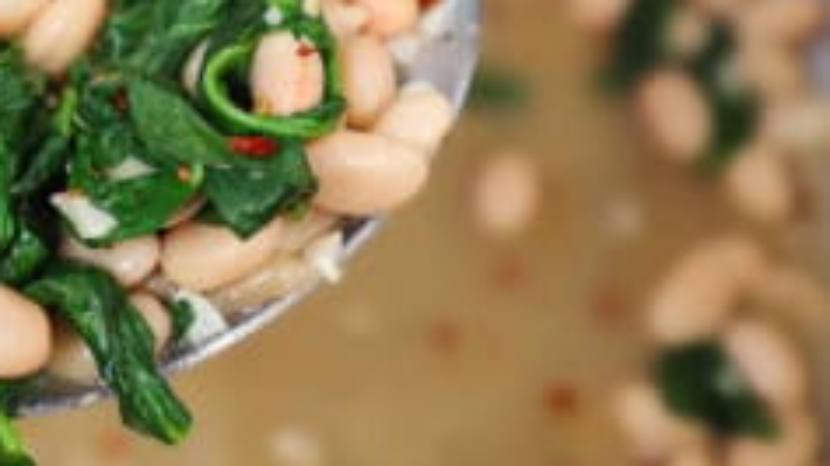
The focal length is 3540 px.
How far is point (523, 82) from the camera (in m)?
0.530
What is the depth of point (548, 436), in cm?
49.3
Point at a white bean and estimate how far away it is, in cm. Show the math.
Location: (365, 173)
Edge pixels: (313, 169), (429, 173)
Apparent span = sqrt((429 - 313)^2 + (173 - 169)^2) = 116 px
True span ≈ 1.3 cm
Distance = focal length * true span / apparent span = 3540 * 1.3 / 116 = 39.7 cm
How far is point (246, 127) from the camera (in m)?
0.409
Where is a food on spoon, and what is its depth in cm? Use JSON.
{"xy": [106, 92], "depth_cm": 41.5}
